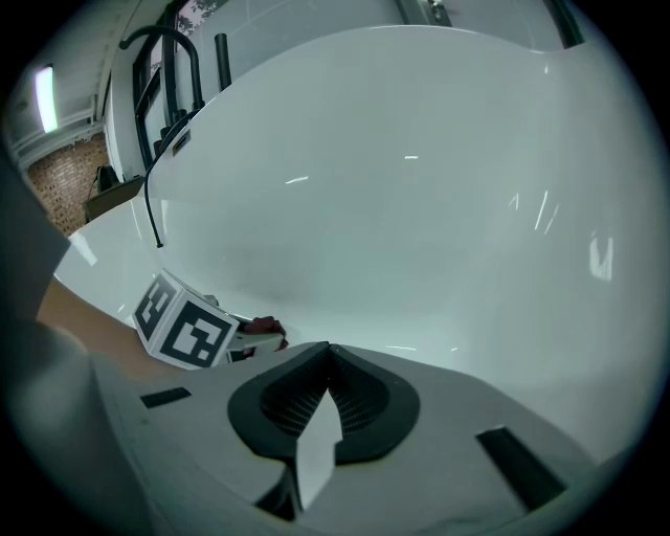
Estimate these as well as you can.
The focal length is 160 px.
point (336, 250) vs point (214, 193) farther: point (214, 193)
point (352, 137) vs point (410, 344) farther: point (410, 344)
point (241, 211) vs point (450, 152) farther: point (241, 211)
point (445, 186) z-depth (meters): 0.132
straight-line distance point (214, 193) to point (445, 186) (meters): 0.356
